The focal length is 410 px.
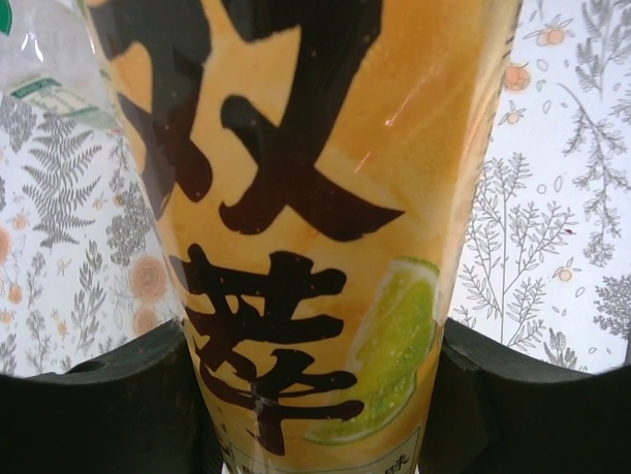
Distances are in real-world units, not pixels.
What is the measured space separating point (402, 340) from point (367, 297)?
0.013 m

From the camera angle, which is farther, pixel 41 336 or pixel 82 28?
pixel 41 336

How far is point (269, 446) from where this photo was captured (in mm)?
82

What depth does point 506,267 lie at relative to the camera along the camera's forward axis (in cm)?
29.1

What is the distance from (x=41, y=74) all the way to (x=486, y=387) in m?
0.306

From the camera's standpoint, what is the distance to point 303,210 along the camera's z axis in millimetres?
56

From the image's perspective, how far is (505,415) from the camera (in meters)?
0.063

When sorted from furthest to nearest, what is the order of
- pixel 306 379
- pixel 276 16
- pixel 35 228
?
pixel 35 228 > pixel 306 379 > pixel 276 16

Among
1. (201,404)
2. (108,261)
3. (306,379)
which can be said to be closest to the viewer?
(306,379)

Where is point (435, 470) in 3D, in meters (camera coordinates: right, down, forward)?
(0.029, 0.056, 0.095)

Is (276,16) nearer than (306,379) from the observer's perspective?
Yes

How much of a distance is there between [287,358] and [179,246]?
26 mm

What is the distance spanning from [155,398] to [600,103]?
0.332 metres

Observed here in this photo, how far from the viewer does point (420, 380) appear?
8.1 cm

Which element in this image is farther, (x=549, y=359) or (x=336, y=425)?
(x=549, y=359)

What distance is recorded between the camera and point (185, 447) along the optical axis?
0.276ft

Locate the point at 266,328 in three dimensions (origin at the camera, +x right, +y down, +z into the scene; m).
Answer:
(-0.008, 0.015, 0.067)

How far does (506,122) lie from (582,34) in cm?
7.8

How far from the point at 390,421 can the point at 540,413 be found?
0.111 feet

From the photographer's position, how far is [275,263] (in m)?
0.060

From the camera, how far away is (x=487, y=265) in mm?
295

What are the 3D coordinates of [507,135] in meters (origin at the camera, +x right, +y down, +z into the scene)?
(0.141, -0.074, 0.296)

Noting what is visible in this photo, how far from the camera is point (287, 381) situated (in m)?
0.072
